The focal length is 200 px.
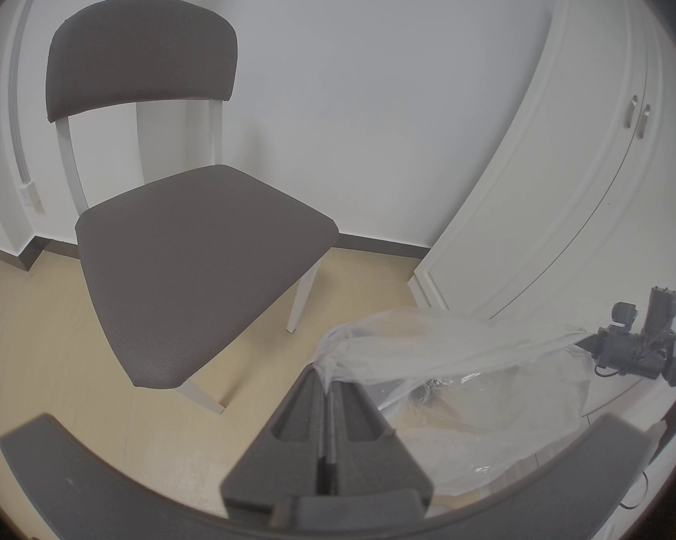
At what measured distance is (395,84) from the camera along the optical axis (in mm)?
522

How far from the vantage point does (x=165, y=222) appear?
0.245 m

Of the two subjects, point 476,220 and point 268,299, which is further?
point 476,220

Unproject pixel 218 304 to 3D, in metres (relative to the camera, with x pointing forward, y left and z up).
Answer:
(0.200, 0.130, -0.040)

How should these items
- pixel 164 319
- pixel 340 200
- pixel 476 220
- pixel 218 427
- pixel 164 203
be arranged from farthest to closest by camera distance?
pixel 340 200, pixel 476 220, pixel 218 427, pixel 164 203, pixel 164 319

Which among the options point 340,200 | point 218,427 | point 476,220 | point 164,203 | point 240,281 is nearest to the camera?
point 240,281

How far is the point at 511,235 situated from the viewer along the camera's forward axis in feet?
1.725

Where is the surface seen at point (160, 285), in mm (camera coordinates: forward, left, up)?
(183, 202, -21)

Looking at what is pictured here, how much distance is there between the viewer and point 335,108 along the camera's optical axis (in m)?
0.567

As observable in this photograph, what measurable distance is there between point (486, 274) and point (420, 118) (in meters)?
0.615

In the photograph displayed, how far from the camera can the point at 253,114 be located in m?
0.533

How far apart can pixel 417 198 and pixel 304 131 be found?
1.931 ft

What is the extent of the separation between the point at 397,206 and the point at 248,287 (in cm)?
86.0

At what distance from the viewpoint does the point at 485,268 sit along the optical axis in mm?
616

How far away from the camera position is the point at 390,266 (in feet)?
3.597

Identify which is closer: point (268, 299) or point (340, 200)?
point (268, 299)

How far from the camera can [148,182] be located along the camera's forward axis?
0.385 metres

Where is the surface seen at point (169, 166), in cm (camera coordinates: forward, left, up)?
(46.9, 52.7, 32.0)

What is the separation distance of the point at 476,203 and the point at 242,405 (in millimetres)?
1007

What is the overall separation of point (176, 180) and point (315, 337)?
611 millimetres

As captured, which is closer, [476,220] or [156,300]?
[156,300]

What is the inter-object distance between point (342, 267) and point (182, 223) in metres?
0.760

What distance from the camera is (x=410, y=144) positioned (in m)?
0.701
